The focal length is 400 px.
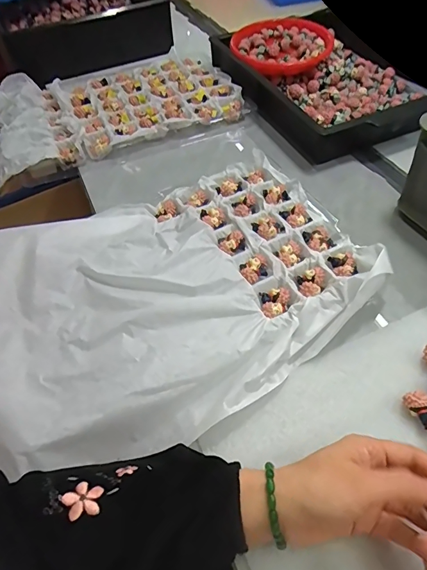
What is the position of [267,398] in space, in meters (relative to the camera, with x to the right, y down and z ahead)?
(0.050, 0.105, 0.367)

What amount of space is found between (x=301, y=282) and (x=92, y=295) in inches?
8.90

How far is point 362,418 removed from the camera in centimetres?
35.1

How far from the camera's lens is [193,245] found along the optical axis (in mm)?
452

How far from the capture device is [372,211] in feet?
1.746

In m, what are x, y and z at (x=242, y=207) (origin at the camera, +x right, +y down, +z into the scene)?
(0.036, -0.096, 0.495)

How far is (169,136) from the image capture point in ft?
2.140

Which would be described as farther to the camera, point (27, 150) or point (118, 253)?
point (27, 150)

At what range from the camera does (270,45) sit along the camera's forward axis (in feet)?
2.451

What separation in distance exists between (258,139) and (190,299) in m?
0.375

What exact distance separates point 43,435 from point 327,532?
23.3cm

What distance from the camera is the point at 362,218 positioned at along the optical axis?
0.523 meters

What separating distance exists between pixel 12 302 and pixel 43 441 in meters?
0.154

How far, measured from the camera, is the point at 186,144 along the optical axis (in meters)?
0.657

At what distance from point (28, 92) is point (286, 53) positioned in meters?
0.472

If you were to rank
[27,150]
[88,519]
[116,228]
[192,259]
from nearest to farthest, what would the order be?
1. [88,519]
2. [192,259]
3. [116,228]
4. [27,150]

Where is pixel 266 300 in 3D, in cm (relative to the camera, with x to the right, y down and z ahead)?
(5.6, 1.6, 41.8)

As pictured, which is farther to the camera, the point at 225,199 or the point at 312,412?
the point at 225,199

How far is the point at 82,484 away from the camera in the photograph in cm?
27.4

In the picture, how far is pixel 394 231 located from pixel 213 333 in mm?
285

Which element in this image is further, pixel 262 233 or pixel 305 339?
pixel 262 233

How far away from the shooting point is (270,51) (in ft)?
2.411

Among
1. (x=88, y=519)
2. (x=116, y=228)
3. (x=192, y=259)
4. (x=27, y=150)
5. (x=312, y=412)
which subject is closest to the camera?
(x=88, y=519)
